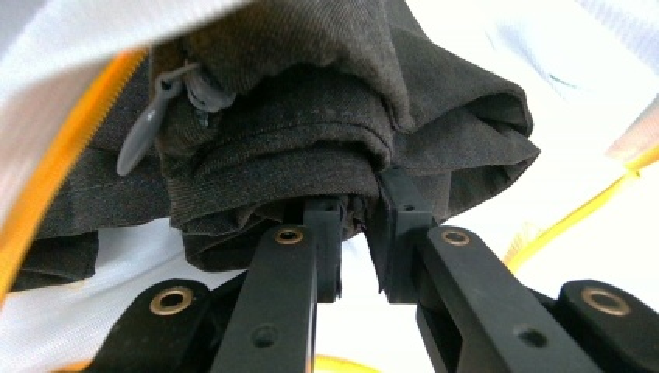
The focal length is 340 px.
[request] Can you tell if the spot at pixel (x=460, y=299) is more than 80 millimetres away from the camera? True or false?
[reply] false
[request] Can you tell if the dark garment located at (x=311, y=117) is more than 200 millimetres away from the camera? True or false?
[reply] false
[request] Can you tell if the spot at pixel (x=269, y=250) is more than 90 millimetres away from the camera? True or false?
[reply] false
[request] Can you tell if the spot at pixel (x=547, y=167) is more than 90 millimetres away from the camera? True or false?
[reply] true
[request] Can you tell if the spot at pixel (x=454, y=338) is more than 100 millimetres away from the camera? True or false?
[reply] false
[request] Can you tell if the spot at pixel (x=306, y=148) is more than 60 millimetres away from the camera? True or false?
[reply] true
